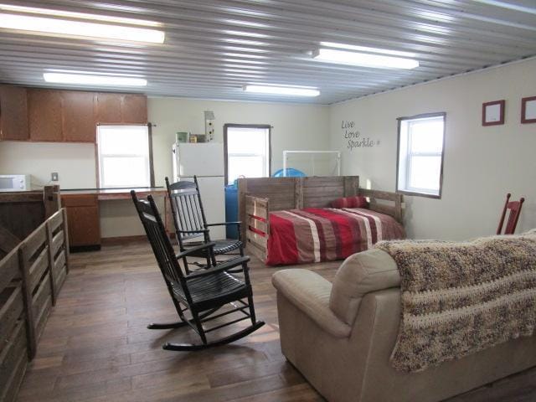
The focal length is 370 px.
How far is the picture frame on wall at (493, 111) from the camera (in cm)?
393.0
